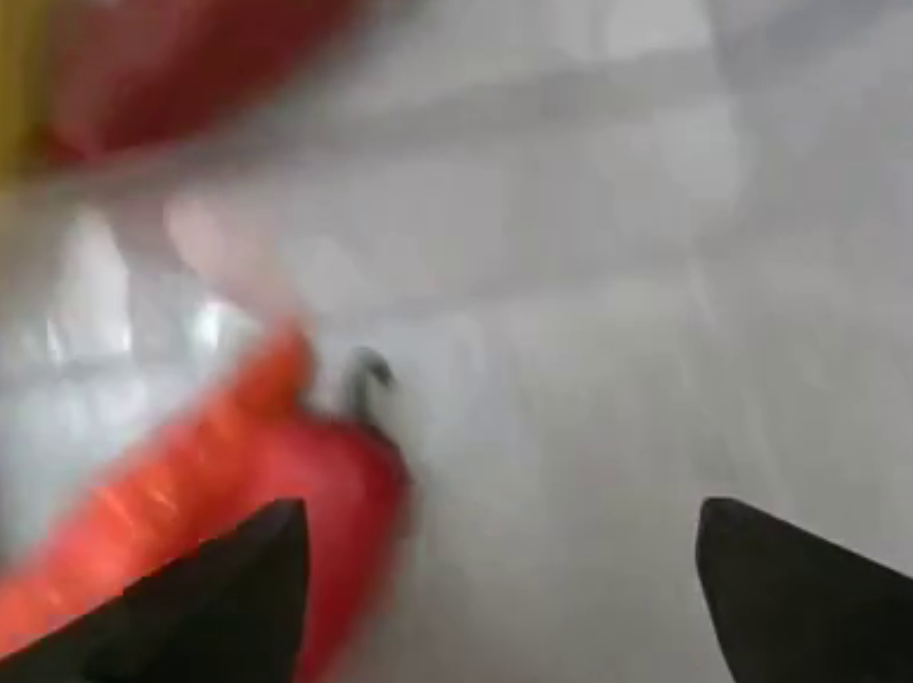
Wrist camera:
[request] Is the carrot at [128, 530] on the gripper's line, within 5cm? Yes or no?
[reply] No.
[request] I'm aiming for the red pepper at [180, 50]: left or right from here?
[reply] Left.
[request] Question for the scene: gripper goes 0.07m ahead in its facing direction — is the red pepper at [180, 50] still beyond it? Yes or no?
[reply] Yes.
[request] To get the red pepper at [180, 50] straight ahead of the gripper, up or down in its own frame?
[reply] Up.
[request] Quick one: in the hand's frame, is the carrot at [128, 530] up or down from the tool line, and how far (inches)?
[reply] 0.9in down.
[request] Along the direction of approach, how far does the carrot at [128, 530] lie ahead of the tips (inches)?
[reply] 1.6in.
